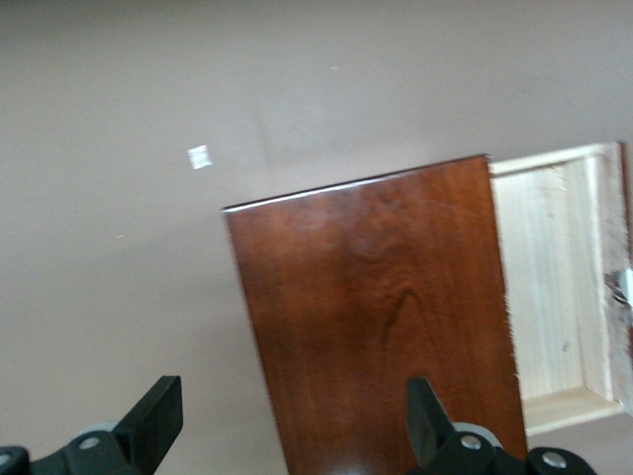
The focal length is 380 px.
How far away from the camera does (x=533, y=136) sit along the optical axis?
57.1cm

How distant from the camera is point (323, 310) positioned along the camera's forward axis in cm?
37.4

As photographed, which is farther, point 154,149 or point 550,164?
point 154,149

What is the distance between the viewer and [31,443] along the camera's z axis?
23.53 inches

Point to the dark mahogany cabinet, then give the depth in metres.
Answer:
(376, 318), 0.378 metres

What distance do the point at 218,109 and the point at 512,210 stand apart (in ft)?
1.363

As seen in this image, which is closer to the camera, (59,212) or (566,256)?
(566,256)

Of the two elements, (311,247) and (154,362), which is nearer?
(311,247)

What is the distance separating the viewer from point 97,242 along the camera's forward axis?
561 mm

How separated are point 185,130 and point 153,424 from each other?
492mm

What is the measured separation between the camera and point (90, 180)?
1.800ft

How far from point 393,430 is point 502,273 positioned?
7.73 inches

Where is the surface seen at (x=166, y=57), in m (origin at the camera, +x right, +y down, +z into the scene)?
(-0.213, -0.256, 0.530)

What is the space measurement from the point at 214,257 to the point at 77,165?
23.3 cm

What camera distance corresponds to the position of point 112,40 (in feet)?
1.719

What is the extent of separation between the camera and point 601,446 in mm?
648

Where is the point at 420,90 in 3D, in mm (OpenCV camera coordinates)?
(147, -219, 554)

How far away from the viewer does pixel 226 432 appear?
24.12 inches

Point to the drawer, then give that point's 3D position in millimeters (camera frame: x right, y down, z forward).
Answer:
(555,297), at (300, 71, 484)
